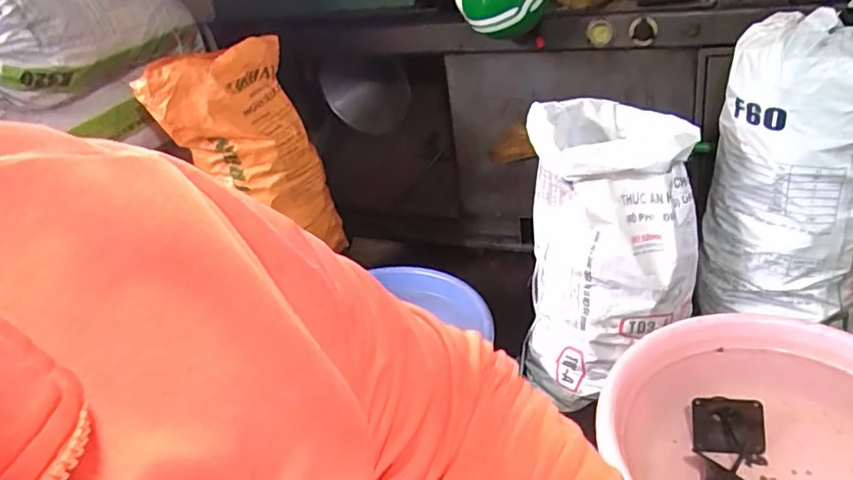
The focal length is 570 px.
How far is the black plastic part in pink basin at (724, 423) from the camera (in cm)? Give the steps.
Opposite edges: (691, 426), (764, 426)
Actual span ≈ 9.8 cm
Span in pixels = 764 - 691 = 73 px
Depth = focal length · actual span / span in pixels = 570 · 9.8 / 73 = 76.5 cm
